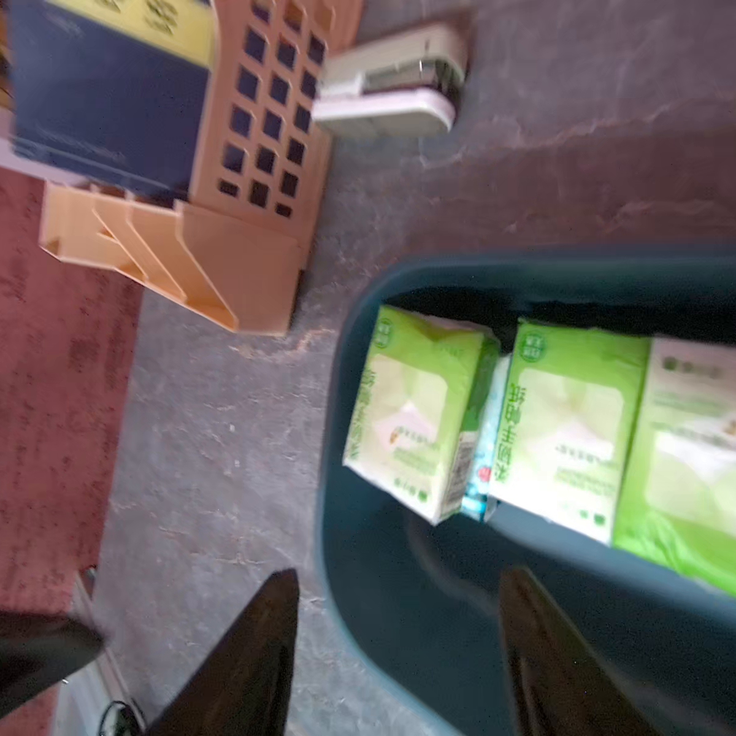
### How much more must the gripper move forward for its fingers to be level with the stapler (inches)?
8.4 in

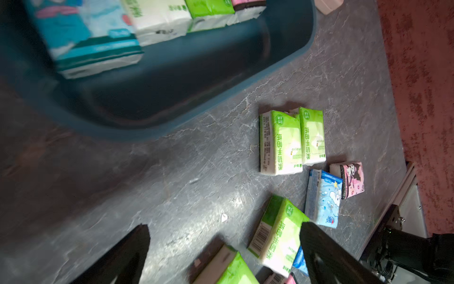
### How much more must the gripper move forward for its fingers to be level with the box at (281,155) (inches)?
3.9 in

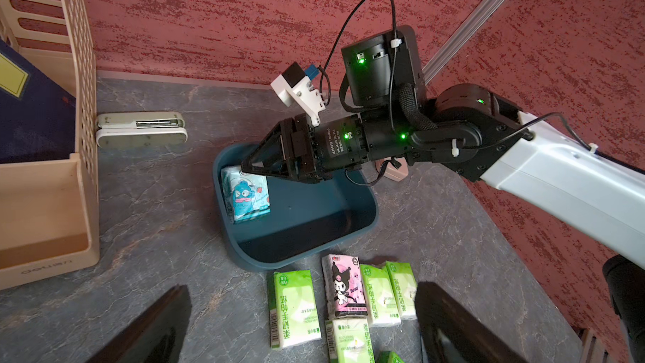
### How much more must the gripper move forward for its fingers to be level with the storage box at (39,210) (inches)?
4.9 in

